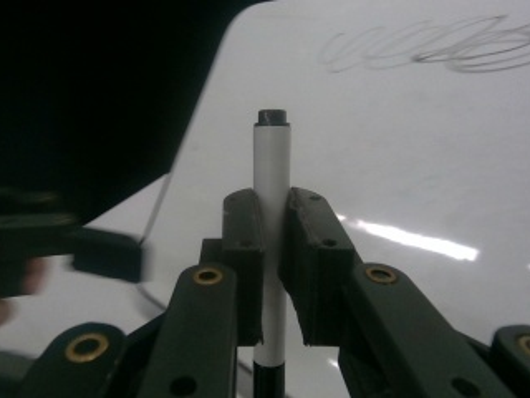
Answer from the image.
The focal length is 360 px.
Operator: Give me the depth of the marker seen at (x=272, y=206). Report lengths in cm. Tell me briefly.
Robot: 9.7cm.
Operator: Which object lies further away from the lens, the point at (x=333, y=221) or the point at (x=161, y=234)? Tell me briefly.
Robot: Farther: the point at (x=161, y=234)
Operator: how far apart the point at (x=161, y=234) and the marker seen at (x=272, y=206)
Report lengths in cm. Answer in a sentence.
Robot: That's roughly 25.0cm.
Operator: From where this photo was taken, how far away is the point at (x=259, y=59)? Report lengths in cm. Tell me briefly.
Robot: Roughly 32.1cm from the viewpoint.
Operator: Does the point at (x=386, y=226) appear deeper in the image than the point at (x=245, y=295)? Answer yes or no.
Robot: Yes.
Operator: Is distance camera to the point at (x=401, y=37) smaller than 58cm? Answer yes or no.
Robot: Yes.
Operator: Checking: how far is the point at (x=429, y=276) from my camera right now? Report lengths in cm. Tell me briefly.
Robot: Roughly 19.6cm from the viewpoint.
